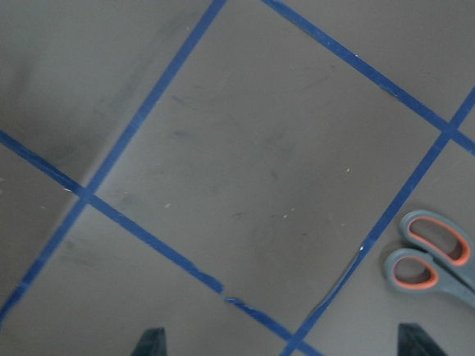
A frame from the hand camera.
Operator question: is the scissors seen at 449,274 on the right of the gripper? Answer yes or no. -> Yes
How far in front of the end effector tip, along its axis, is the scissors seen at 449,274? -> 19.3 cm
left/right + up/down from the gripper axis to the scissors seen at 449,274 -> Right: 17.1 cm; down: 3.3 cm
